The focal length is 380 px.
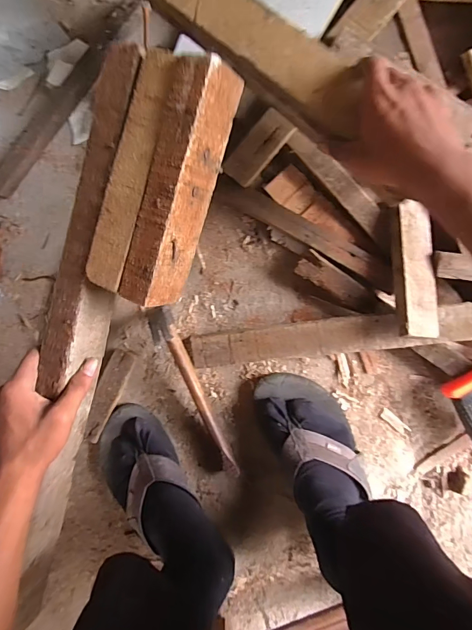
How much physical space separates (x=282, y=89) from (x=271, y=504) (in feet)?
1.78

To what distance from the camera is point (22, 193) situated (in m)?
0.54

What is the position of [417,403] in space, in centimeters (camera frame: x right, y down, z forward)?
(24.5, 11.7, 57.2)

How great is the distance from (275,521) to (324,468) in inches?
5.68

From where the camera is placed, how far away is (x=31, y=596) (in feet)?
1.51

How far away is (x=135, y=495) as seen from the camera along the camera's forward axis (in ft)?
1.72

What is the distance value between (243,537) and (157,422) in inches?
8.20

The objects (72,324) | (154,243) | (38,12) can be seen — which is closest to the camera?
(154,243)

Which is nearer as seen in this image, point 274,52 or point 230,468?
point 274,52

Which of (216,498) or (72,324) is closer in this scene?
(72,324)

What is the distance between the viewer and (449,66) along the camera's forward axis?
1.695 ft

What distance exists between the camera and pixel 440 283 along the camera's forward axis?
0.52 m

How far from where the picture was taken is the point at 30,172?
1.758ft

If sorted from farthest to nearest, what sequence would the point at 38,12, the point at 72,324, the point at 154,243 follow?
the point at 38,12 > the point at 72,324 > the point at 154,243

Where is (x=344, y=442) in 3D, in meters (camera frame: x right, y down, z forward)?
(0.137, 0.162, 0.537)

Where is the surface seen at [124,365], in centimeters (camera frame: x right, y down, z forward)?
(-16.1, 6.9, 54.2)

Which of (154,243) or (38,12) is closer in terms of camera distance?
(154,243)

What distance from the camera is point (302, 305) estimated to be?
1.828 feet

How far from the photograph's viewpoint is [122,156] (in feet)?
1.04

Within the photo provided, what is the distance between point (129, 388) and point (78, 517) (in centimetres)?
20.6

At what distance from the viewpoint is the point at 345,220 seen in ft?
1.76

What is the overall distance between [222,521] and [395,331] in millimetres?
357

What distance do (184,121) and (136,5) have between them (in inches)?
14.20
